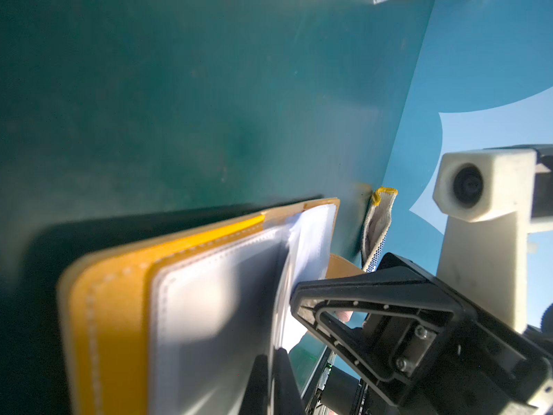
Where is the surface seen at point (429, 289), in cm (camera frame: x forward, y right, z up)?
(12.0, 8.0, -4.0)

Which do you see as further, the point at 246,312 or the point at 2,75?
the point at 246,312

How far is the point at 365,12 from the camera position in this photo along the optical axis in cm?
14.6

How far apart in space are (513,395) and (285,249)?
0.115 meters

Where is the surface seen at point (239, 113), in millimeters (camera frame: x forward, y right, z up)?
(67, -11, 24)

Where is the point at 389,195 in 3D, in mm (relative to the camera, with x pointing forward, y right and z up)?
(415, 196, 16)

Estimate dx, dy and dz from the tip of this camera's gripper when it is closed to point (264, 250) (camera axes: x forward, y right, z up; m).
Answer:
(0.000, 0.000, 0.044)

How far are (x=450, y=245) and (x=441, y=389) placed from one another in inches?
2.86

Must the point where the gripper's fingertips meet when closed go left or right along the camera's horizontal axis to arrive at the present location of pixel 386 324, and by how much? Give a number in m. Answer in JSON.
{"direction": "right", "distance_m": 0.067}

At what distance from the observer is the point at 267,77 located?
0.075m

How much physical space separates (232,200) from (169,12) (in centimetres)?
4.2

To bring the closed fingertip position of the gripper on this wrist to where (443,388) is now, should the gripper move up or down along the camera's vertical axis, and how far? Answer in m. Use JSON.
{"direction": "down", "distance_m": 0.027}

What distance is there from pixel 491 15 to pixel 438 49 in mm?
94

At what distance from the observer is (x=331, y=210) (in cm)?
16.8

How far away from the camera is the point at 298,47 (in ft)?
0.288

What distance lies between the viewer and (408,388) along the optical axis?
4.61 inches

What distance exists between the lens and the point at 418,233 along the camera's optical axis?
1.994 feet

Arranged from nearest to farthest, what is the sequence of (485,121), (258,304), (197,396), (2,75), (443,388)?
(2,75)
(197,396)
(258,304)
(443,388)
(485,121)

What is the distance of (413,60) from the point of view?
46.5 cm

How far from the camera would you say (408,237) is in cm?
61.6

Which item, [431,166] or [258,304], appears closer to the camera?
[258,304]

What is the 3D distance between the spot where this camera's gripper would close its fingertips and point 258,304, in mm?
23

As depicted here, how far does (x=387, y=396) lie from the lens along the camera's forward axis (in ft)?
0.402

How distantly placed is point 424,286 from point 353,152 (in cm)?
11.9

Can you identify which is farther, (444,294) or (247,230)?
(444,294)

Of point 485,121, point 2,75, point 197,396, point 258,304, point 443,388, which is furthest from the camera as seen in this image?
point 485,121

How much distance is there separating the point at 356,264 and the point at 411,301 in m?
0.349
